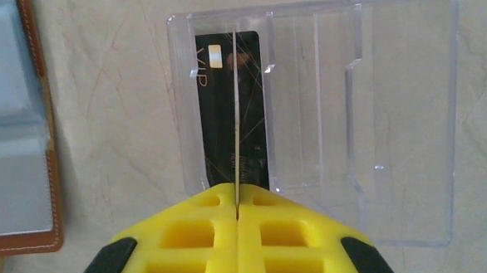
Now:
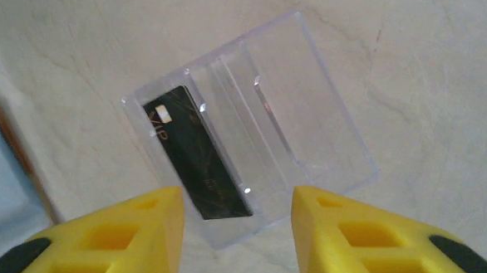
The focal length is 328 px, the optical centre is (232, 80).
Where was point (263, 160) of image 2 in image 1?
[305, 155]
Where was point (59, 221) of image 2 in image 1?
[58, 138]
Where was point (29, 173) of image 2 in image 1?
[40, 75]
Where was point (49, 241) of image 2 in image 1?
on the gripper
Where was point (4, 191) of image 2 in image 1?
[7, 85]
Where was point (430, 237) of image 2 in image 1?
on the gripper
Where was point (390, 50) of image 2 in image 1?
out of view
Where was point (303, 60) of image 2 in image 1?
[402, 56]
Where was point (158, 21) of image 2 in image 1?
out of view
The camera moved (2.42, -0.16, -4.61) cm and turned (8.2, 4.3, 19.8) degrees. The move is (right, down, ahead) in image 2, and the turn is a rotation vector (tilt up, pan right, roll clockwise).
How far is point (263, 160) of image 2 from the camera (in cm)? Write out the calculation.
Same point in image 1: (305, 155)
Lens distortion: small
Corrected for the turn = (305, 155) rotated by (-8.2, -4.3, -19.8) degrees = (312, 178)
Parallax in x = 312 - 263 = 49 px
Pixels from centre = 312 - 232 = 80 px
Depth = (focal length * move right - pixels from centre * move ahead) / parallax = (328 * 2.42 - 80 * (-4.61)) / 49 = (793.76 - (-368.8)) / 49 = 1162.56 / 49 = 23.7 cm
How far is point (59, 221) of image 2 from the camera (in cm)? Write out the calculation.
Same point in image 1: (58, 138)
Lens distortion: small
Corrected for the turn = (58, 138) rotated by (-8.2, -4.3, -19.8) degrees = (57, 257)
Parallax in y = 257 - 221 = 36 px
Pixels from centre = 257 - 80 = 177 px
Depth = (focal length * move down - pixels from centre * move ahead) / parallax = (328 * (-0.16) - 177 * (-4.61)) / 36 = (-52.48 - (-815.97)) / 36 = 763.49 / 36 = 21.2 cm
